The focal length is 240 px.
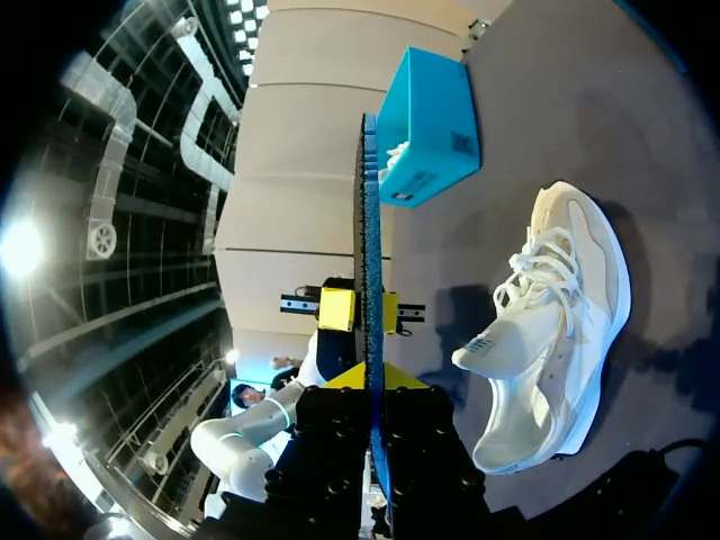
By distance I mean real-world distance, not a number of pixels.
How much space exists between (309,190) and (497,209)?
63.84 inches

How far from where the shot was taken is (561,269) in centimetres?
14.0

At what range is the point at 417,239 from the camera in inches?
26.45

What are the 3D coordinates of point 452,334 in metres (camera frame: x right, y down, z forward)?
(0.156, 0.118, 0.453)

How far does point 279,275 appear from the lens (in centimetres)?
164.9

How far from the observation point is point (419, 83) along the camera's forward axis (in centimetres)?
33.2

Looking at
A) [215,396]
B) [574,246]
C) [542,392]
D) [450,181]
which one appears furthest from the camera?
[215,396]

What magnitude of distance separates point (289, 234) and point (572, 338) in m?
1.709

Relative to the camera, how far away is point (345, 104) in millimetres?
1519

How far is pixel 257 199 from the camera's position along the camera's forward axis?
158.0 centimetres

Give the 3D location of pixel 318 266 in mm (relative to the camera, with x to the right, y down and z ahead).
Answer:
(-411, -77, 1676)

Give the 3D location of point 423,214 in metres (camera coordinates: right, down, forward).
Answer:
(0.132, -0.173, 0.632)

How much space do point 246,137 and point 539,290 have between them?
2.090 metres

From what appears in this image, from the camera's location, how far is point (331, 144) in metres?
1.636

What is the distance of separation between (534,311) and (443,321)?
363 mm

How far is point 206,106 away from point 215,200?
258.8 cm

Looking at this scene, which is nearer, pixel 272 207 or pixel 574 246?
pixel 574 246

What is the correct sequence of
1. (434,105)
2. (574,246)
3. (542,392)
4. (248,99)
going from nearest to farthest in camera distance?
(542,392), (574,246), (434,105), (248,99)

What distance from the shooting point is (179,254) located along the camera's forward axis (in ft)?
13.580

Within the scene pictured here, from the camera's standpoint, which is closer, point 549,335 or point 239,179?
point 549,335

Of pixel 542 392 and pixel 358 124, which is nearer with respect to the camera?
pixel 542 392

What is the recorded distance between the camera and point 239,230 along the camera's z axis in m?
1.517

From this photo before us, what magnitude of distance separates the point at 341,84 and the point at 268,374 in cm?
256.1
